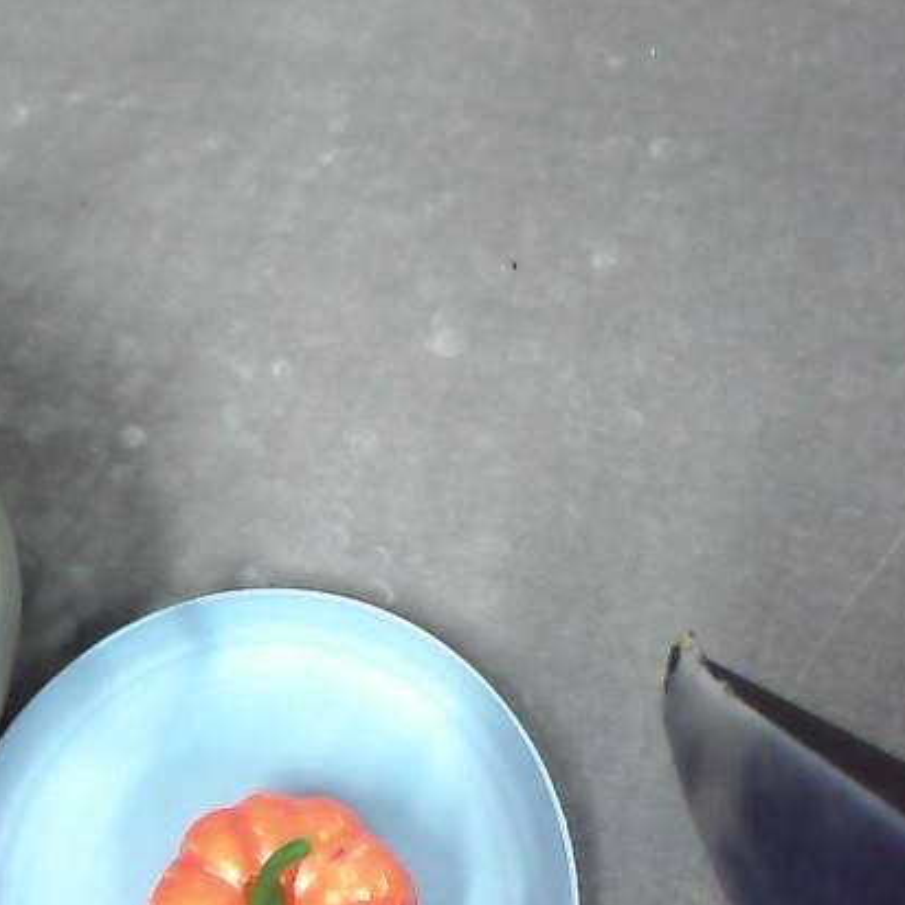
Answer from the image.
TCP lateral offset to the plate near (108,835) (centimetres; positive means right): -7.4
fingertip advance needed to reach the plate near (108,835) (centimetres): 16.0
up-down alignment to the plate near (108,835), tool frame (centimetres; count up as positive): -16.6
